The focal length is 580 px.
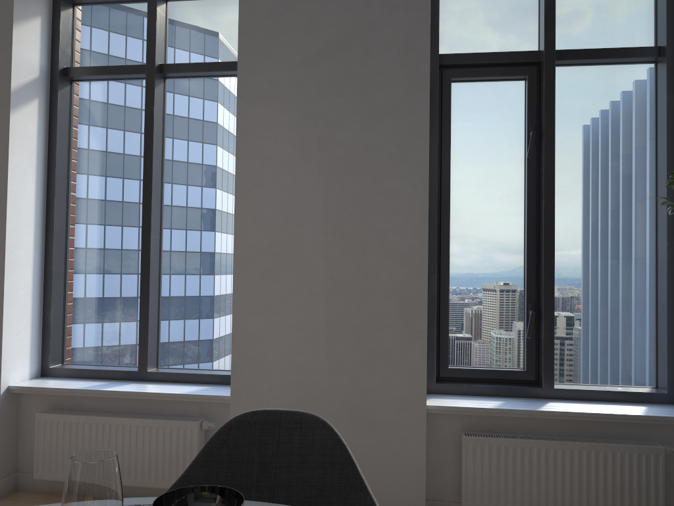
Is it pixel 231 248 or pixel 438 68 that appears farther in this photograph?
pixel 231 248

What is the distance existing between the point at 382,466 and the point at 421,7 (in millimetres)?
2301

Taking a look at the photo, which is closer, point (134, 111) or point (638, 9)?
point (638, 9)

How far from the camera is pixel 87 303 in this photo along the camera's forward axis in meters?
3.64

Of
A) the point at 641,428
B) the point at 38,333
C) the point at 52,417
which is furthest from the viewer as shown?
the point at 38,333

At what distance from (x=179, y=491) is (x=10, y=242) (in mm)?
2687

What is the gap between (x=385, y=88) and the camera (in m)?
2.95

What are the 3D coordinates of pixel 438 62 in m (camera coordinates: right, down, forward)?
(0.57, -1.06, 3.26)

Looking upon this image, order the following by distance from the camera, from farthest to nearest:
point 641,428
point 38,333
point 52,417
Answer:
point 38,333 > point 52,417 > point 641,428

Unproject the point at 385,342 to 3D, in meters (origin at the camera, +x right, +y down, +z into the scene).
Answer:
(0.24, 0.45, 2.91)

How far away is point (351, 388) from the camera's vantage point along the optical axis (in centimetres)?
293

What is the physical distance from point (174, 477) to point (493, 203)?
229cm

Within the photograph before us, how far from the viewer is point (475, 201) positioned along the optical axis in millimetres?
3331

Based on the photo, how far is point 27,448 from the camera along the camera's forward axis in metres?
3.32

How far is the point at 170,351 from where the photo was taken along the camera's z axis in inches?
140

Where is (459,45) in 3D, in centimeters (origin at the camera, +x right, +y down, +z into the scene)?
(71, -120, 337)

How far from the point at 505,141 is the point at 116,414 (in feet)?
8.72

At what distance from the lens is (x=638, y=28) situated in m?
3.24

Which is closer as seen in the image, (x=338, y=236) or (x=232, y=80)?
(x=338, y=236)

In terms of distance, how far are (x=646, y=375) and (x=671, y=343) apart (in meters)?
0.24

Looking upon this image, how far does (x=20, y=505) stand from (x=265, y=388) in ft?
4.81

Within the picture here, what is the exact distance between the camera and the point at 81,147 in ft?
12.1

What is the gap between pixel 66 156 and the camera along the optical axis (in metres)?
3.67
